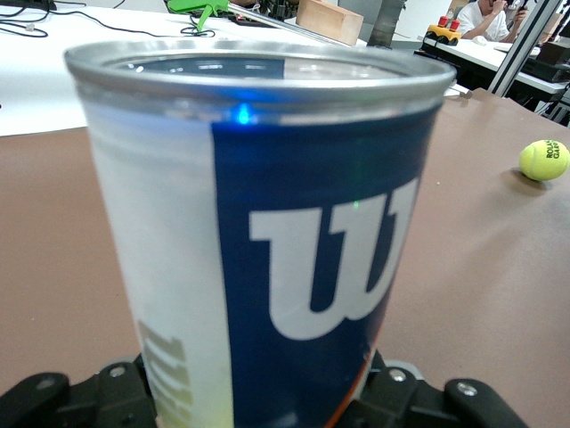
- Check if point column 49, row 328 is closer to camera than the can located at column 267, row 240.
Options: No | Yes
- No
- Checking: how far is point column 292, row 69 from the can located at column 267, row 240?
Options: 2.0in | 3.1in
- 3.1in
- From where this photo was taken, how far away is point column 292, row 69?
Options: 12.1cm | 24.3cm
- 12.1cm
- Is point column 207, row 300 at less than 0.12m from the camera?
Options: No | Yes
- Yes
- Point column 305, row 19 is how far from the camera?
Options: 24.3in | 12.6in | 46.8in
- 46.8in
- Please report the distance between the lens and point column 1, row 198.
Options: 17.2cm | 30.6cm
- 30.6cm
